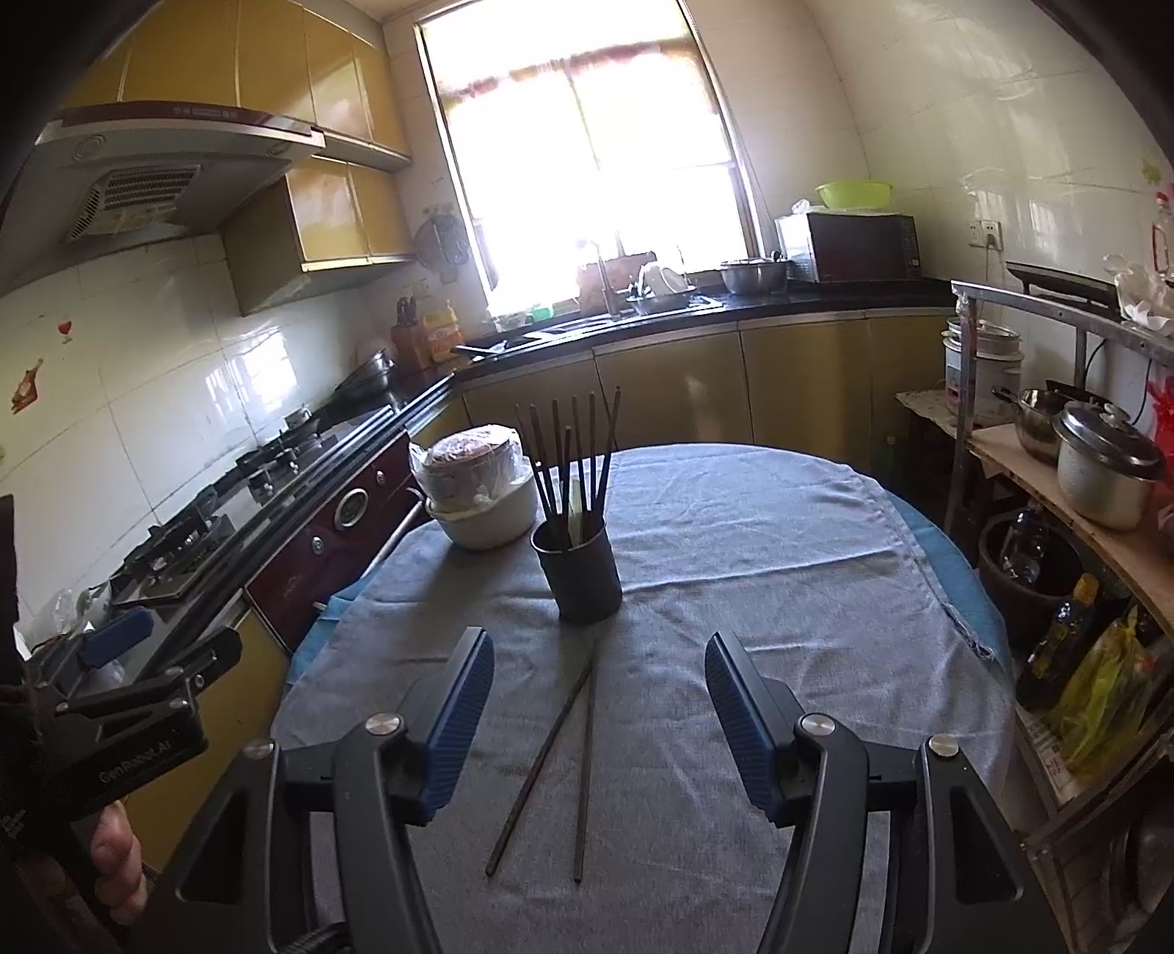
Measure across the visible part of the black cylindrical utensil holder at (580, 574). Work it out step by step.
Physical size ≈ 7.3 cm
Edge pixels: (546, 578), (613, 559)
Size in pixels = √((613 − 546)² + (578 − 559)²) = 70 px
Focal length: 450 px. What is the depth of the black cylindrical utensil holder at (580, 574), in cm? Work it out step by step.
Depth = focal length × physical size ÷ size in pixels = 450 × 7.3 ÷ 70 = 46.9 cm
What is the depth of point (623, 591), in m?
0.518
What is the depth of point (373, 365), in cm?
143.7
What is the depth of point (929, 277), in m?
1.112
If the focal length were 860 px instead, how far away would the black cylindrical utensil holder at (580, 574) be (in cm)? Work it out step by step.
Depth = focal length × physical size ÷ size in pixels = 860 × 7.3 ÷ 70 = 89.7 cm
